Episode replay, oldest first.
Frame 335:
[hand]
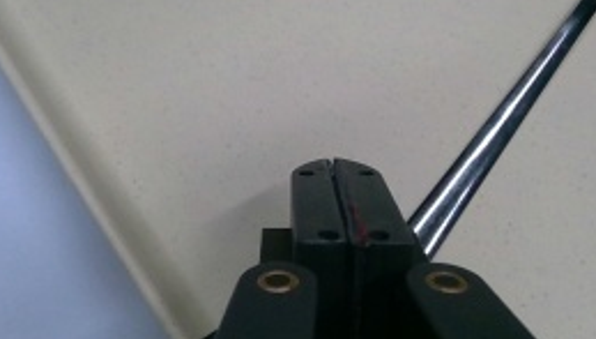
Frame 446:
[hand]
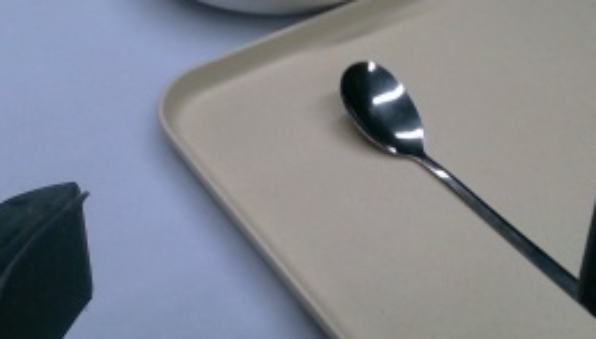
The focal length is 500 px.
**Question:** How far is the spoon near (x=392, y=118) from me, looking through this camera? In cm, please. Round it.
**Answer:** 24

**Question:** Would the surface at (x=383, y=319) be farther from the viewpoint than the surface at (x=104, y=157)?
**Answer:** No

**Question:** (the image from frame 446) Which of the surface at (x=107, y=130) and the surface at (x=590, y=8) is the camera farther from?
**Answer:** surface at (x=590, y=8)

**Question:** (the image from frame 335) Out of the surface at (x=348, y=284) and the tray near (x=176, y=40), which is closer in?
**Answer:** surface at (x=348, y=284)

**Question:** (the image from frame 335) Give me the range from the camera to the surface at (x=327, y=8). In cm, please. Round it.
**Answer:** 15

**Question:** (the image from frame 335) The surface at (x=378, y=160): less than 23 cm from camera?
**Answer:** Yes

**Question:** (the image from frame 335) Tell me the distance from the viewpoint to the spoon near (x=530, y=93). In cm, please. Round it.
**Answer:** 14

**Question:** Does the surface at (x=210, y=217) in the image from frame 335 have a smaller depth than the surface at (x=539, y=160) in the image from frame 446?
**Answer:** Yes

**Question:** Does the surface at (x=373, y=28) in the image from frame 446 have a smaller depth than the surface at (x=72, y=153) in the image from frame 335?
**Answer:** No

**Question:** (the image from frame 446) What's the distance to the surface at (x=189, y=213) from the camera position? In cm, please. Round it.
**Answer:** 21

